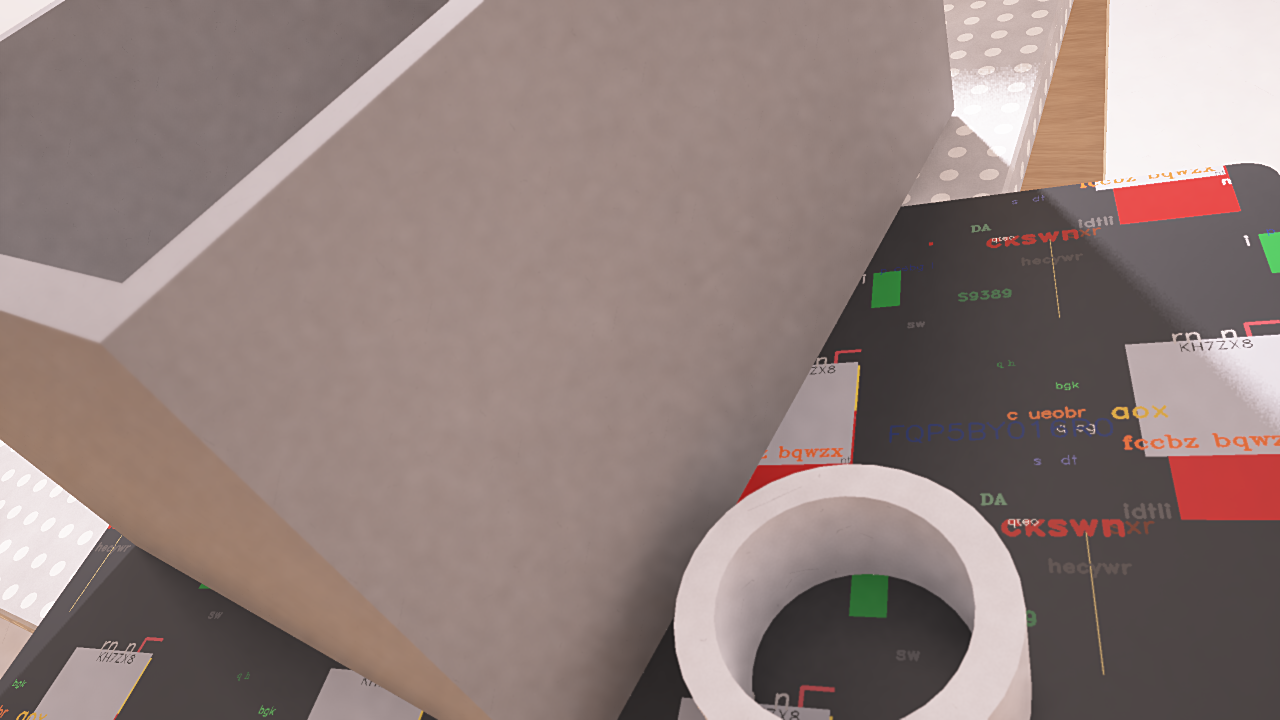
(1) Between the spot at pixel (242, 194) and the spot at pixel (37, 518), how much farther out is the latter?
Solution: 34.2 cm
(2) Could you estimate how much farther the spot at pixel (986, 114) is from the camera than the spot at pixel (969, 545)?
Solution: 22.6 cm
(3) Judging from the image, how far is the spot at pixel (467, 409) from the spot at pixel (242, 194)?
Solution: 7.7 cm
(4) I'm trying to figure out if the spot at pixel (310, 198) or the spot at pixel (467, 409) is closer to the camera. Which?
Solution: the spot at pixel (310, 198)
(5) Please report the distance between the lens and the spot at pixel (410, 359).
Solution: 21.1 cm
